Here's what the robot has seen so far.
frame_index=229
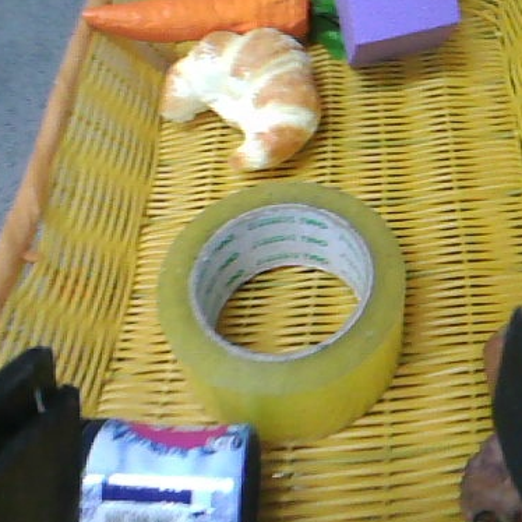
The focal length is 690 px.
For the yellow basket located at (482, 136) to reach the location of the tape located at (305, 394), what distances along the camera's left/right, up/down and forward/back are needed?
10.9 cm to the left, 11.4 cm down, 12.8 cm back

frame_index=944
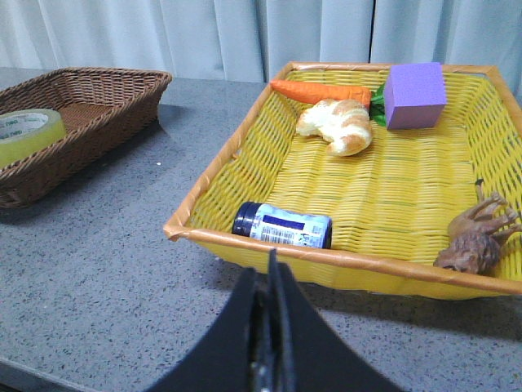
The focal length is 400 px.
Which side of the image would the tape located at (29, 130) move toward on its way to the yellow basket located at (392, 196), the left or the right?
right

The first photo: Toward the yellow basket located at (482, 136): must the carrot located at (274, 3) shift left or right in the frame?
right

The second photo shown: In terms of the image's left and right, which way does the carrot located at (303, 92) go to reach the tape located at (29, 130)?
left

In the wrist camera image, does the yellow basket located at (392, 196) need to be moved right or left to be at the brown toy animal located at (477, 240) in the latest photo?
right

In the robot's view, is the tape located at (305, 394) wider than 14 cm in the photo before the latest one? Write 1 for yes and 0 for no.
0

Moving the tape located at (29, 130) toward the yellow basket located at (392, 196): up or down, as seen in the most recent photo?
down

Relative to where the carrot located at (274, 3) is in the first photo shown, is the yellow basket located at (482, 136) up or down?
down

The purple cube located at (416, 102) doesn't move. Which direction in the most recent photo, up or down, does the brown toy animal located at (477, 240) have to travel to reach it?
up

